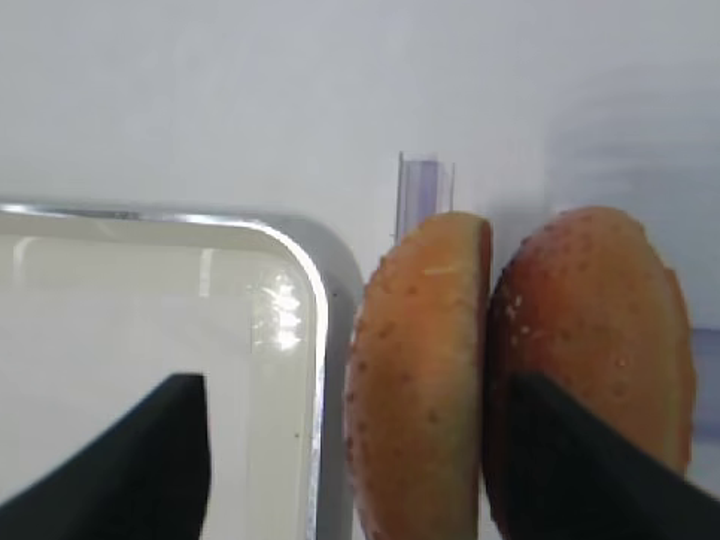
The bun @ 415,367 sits two centimetres from the gripper's fingertips.
